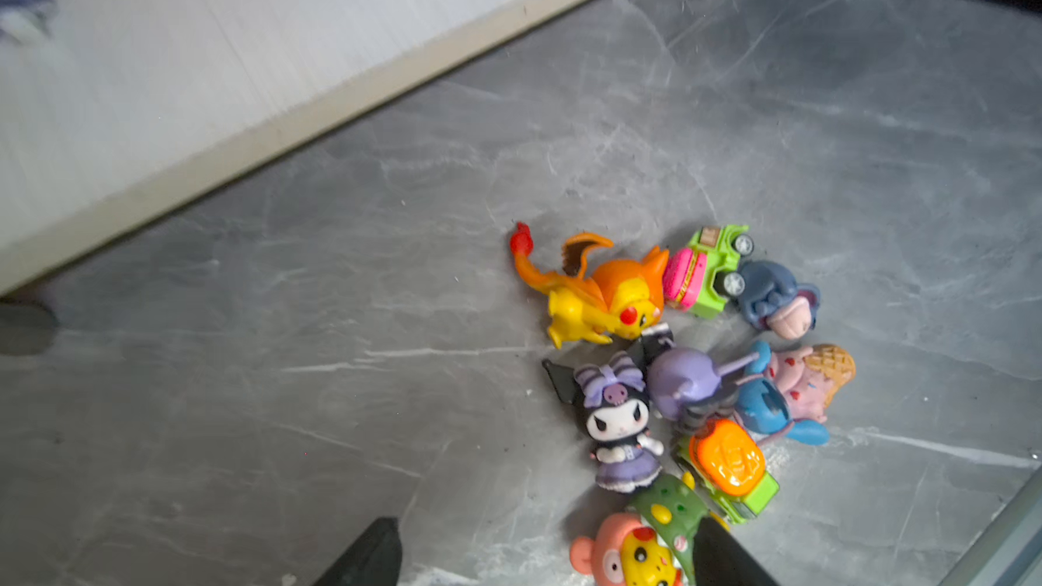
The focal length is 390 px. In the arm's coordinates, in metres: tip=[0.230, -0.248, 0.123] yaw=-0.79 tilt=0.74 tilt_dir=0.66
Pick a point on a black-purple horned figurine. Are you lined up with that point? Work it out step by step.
Black-purple horned figurine: at (605, 390)
Spot straight below the gripper: (525, 482)
Gap right in the image ≈ 0.034 m
Gap up in the image ≈ 0.040 m
Image right, in the arm's axes = (cos(yaw), sin(yaw)) = (cos(-0.79), sin(-0.79)) = (0.704, -0.710)
Image up, in the arm's axes = (-sin(yaw), cos(yaw)) = (0.710, 0.704)
Move = gap right · image right + gap up · image up = 0.034 · (0.704, -0.710) + 0.040 · (0.710, 0.704) = (0.052, 0.004) m
Target = tip + move = (0.230, -0.248) + (0.052, 0.004) = (0.282, -0.244) m
Length of the move = √(0.052² + 0.004²) = 0.052 m
Lined up (within 0.02 m)? 0.052 ≥ 0.02, so no
